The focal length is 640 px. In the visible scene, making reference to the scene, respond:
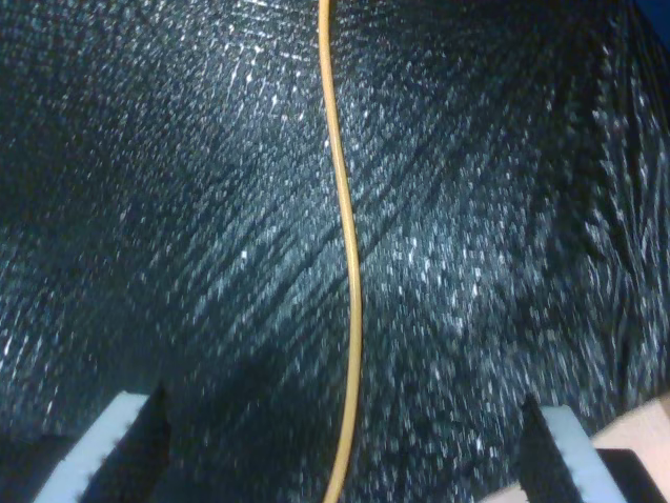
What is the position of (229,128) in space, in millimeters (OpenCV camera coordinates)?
(-61, -71, 372)

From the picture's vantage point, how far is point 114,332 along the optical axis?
0.363 meters

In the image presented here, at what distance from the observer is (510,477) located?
1.093 ft

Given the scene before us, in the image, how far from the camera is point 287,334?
0.353m

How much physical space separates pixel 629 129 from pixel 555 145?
0.040 metres

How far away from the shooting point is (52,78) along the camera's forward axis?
0.386 m

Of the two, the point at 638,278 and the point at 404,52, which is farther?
the point at 404,52

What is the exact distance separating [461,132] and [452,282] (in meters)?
0.084

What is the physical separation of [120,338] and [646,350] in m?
0.284

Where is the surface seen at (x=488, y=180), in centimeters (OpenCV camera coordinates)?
(8.4, -3.9, 35.0)

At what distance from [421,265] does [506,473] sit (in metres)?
0.116

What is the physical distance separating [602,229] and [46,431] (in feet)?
1.056

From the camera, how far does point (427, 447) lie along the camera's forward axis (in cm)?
33.9

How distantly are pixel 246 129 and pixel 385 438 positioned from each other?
189mm

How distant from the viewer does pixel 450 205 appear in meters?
0.351

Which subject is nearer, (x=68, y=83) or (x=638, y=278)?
(x=638, y=278)

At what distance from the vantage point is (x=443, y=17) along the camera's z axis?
36.9 centimetres

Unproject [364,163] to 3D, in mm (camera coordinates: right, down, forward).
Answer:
(17, -50, 361)

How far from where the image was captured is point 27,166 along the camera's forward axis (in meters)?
0.381

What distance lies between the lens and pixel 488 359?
13.43 inches

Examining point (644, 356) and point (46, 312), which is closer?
point (644, 356)
